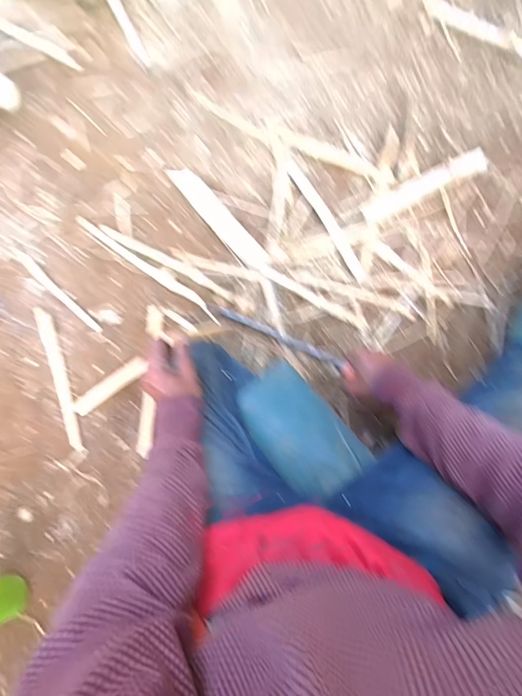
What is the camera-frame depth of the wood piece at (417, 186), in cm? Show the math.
Opposite edges: (363, 216), (485, 156)
Real size across the line of sight ≈ 24.9 cm
Size in pixels = sqrt((485 - 363)^2 + (216 - 156)^2) = 136 px
Focal length ≈ 380 px
Depth = focal length * real size / size in pixels = 380 * 24.9 / 136 = 69.6 cm
